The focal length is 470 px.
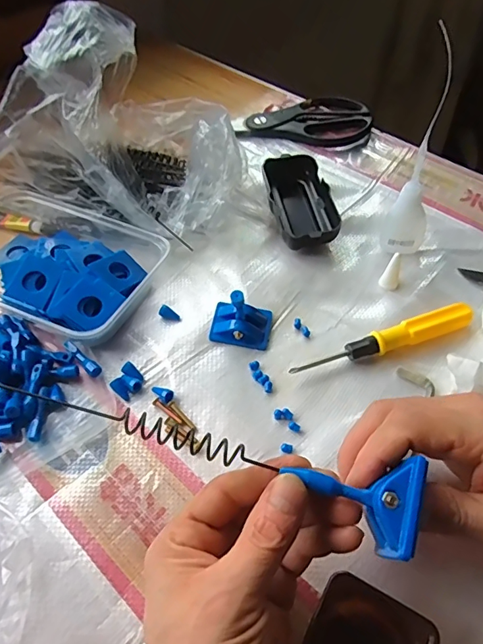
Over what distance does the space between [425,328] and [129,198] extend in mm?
265

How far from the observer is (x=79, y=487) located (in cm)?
29.8

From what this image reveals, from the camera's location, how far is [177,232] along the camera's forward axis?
1.317ft

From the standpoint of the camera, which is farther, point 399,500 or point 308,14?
point 308,14

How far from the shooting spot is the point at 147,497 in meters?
0.292

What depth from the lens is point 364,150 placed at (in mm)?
508

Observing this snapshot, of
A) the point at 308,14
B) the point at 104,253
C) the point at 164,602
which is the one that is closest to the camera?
the point at 164,602

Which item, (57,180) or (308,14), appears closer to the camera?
(57,180)

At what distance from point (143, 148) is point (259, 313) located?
0.244 meters

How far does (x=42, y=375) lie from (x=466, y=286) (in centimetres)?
33.3

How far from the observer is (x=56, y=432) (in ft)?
1.055

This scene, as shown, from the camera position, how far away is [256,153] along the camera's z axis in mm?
506

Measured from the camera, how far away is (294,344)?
359 millimetres

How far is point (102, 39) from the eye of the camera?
37.0 cm

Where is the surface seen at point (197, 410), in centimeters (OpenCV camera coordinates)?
(-3.0, 6.1, 32.7)

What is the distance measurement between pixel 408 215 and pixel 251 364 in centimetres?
17.7

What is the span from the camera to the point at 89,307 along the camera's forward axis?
0.350m

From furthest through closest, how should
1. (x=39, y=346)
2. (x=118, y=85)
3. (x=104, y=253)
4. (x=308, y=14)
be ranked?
(x=308, y=14) → (x=118, y=85) → (x=104, y=253) → (x=39, y=346)

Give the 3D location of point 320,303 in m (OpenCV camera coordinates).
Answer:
(0.063, -0.015, 0.380)

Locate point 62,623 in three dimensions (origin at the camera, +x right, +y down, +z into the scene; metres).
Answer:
(-0.095, 0.161, 0.253)

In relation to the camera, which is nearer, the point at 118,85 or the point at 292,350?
the point at 292,350

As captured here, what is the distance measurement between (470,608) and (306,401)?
14.5cm

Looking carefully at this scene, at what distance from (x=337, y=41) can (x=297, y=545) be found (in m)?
1.761
